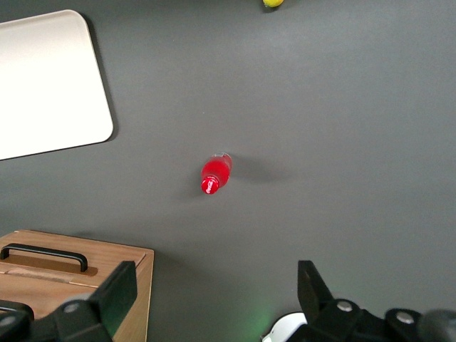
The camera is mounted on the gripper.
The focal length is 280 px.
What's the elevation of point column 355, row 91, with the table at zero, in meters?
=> Its height is 0.000 m.
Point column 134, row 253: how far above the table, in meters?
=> It's 0.036 m up.
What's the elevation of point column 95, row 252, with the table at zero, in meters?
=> It's 0.054 m up.
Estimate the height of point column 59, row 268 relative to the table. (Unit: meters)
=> It's 0.132 m up.
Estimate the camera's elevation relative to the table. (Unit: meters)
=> The camera is at 0.599 m.
